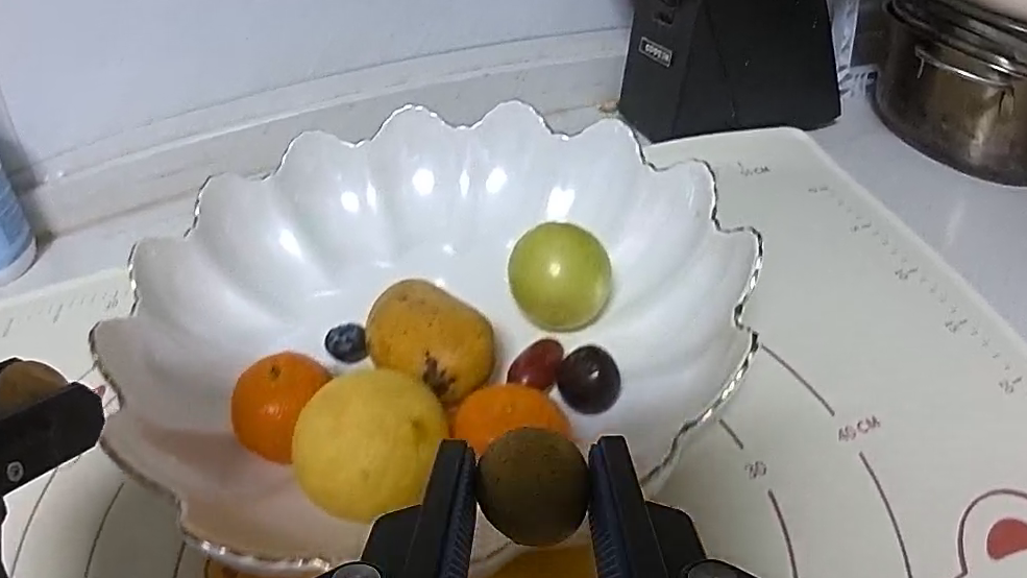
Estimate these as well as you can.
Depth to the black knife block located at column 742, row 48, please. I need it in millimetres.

413 millimetres

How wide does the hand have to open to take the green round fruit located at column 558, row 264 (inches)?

1.8 inches

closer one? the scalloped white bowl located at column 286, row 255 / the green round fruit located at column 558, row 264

the green round fruit

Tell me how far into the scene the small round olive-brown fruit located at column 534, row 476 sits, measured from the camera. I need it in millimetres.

111 millimetres

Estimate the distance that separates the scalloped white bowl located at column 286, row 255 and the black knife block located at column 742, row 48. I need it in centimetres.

33.0 centimetres

